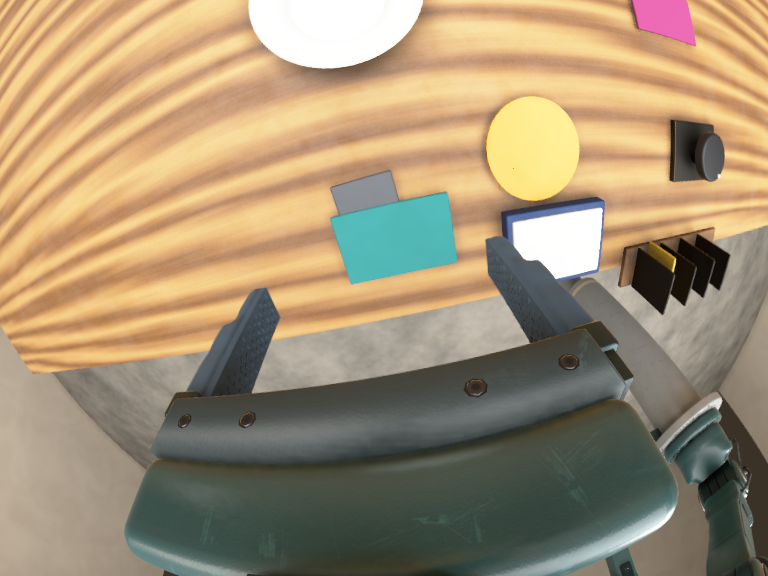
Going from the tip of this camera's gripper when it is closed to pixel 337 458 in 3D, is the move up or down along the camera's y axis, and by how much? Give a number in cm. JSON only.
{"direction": "down", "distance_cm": 3.6}

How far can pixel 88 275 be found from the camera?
32.9 cm

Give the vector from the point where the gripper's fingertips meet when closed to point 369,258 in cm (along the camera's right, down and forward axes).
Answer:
(-1.1, -2.7, 17.4)

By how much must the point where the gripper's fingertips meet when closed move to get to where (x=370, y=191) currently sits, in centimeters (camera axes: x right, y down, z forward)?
(-0.9, -8.9, 13.9)

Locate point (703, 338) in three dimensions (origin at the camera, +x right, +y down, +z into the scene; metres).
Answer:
(2.571, 0.406, 1.540)

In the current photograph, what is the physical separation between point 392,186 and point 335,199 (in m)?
0.057

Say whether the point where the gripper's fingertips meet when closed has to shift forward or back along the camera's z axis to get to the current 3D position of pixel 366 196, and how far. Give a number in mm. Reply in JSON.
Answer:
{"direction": "forward", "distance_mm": 142}

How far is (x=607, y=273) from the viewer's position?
3.987ft

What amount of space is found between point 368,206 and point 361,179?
28mm

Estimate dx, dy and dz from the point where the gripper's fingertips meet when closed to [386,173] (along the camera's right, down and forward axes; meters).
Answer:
(0.006, -0.105, 0.130)

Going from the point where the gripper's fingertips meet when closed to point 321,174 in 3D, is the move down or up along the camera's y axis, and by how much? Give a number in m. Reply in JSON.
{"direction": "up", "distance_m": 0.106}

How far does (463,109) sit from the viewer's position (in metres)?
0.256

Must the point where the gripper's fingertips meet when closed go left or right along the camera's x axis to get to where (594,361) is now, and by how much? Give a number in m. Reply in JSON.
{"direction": "right", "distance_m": 0.048}

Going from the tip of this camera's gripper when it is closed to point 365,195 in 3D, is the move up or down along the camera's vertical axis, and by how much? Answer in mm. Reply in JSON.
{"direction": "up", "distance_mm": 86}

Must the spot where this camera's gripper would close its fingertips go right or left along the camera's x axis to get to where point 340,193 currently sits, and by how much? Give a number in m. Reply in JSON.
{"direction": "left", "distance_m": 0.038}

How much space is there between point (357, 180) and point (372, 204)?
28 mm

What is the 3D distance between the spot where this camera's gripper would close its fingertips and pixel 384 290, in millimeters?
203

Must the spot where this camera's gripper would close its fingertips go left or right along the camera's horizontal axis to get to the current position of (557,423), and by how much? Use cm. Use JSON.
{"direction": "right", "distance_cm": 3.4}

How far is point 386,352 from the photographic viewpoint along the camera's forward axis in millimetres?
1399

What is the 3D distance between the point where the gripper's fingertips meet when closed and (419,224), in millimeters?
171
